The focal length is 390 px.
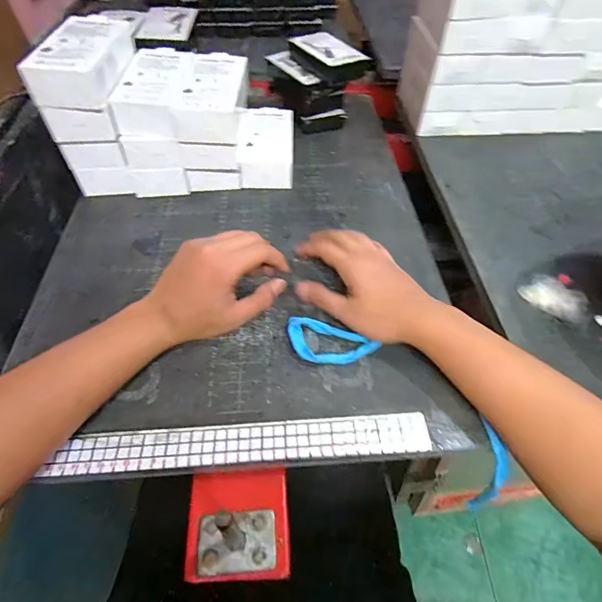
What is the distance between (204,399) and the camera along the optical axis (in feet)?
1.170

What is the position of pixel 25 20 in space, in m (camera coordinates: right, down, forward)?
(-0.720, -0.734, 1.032)

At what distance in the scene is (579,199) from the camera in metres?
0.532

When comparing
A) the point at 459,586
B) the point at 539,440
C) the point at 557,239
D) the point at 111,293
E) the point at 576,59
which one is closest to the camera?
the point at 539,440

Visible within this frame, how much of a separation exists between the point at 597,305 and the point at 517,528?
33.07 inches

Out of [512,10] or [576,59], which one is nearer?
[512,10]

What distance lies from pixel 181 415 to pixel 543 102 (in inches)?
26.76

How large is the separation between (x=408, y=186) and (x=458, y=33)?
199mm

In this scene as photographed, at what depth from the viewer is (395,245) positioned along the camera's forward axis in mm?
476

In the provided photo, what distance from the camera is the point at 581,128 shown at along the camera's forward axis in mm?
633

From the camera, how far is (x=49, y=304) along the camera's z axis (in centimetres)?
41.4

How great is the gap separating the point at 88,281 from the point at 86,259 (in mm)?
32

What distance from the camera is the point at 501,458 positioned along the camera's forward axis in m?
0.330

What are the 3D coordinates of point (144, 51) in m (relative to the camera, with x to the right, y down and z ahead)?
(-0.208, -0.332, 0.524)

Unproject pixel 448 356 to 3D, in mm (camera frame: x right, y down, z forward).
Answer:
(134, 50, 356)

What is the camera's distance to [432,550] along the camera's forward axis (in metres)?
0.994

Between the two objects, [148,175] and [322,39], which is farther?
[322,39]

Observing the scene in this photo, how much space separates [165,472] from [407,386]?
0.223 m

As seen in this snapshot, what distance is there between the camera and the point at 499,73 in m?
0.566

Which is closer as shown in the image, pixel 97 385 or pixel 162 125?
pixel 97 385

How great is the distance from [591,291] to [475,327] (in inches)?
6.82

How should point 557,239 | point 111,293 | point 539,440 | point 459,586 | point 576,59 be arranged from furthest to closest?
point 459,586 → point 576,59 → point 557,239 → point 111,293 → point 539,440

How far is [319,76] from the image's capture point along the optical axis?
0.571 metres
